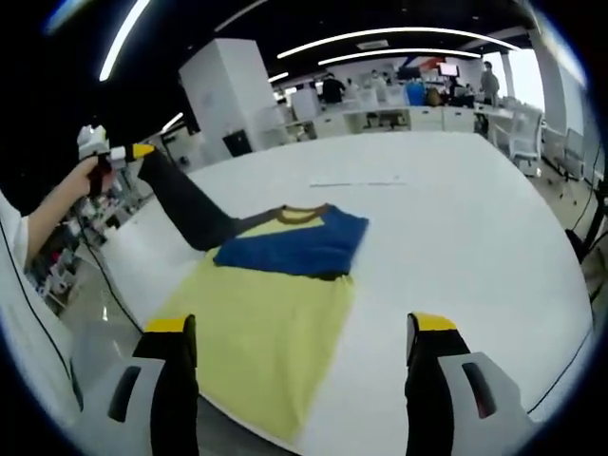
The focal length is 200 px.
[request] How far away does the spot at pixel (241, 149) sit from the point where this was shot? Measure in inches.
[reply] Approx. 100.2 in
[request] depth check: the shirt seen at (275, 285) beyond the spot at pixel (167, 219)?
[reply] No
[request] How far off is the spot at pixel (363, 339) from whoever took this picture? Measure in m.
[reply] Approx. 0.211 m
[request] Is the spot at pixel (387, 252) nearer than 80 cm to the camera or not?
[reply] Yes
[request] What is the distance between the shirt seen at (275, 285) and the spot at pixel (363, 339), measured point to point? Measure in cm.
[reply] Approx. 16.8 cm
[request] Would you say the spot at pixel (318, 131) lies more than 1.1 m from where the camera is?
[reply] Yes
